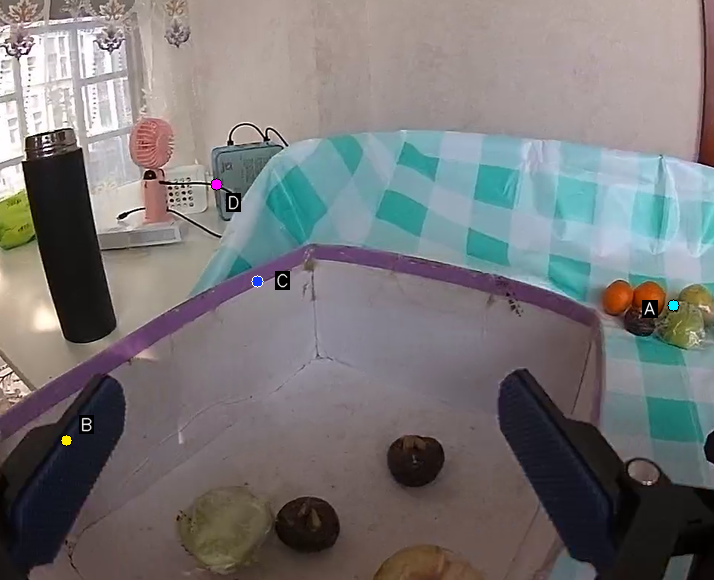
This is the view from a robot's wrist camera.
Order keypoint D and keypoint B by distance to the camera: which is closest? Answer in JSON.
{"answer": "keypoint B"}
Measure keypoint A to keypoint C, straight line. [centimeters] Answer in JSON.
{"answer_cm": 44.5}
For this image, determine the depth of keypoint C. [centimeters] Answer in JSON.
{"answer_cm": 35.0}
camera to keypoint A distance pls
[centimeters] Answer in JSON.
{"answer_cm": 42.8}
